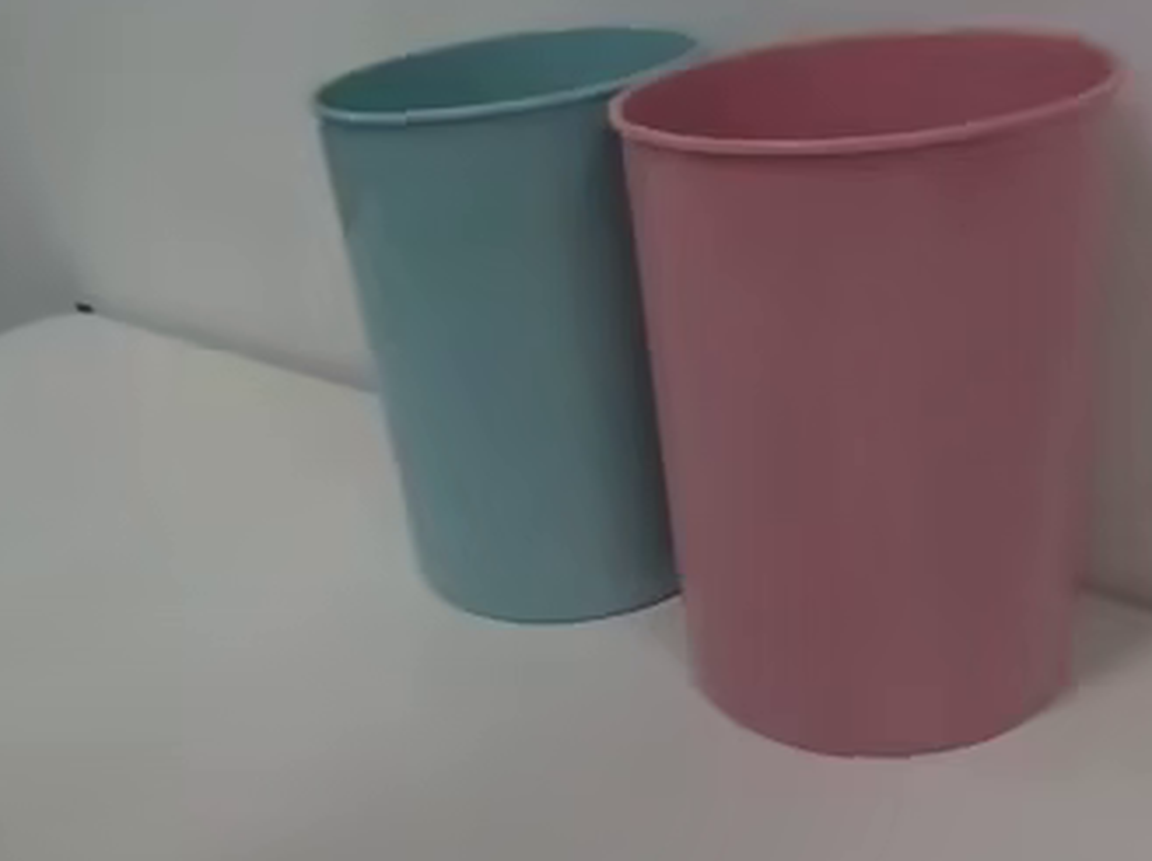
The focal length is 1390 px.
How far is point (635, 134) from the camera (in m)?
0.437
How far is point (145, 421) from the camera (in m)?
0.883
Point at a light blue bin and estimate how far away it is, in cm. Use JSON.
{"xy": [488, 243], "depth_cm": 52.0}
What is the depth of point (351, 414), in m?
0.852
